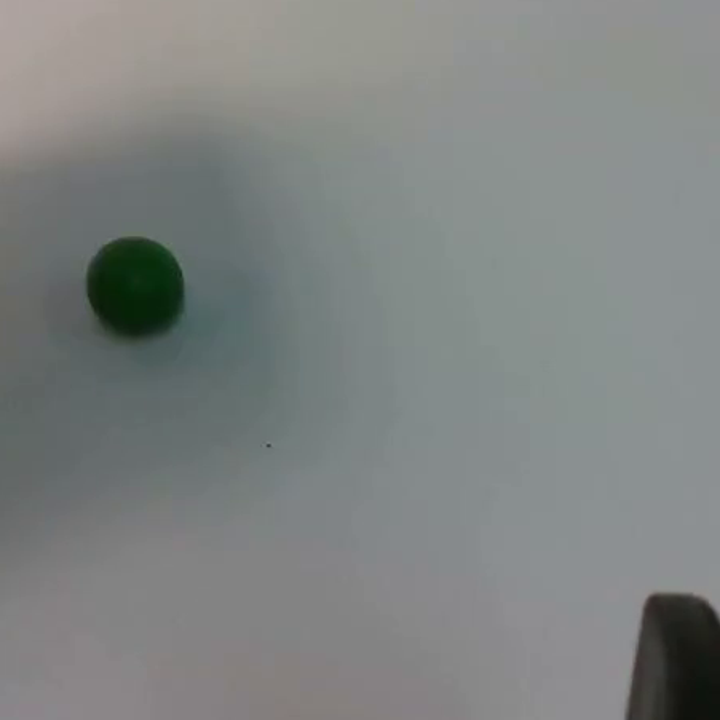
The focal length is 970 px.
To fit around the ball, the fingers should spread 4.2 cm.
